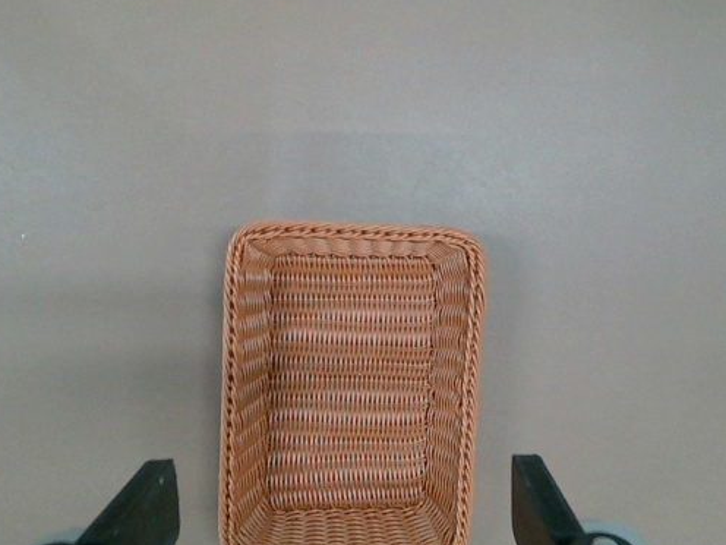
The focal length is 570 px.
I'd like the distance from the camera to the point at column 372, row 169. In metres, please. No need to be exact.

~0.59 metres

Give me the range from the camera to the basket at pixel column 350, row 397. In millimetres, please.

~605 millimetres

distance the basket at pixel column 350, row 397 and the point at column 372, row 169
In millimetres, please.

~241 millimetres

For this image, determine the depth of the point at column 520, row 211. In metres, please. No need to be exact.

~0.59 metres

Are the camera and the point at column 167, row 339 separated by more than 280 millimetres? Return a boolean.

true

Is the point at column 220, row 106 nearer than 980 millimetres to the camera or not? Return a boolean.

true

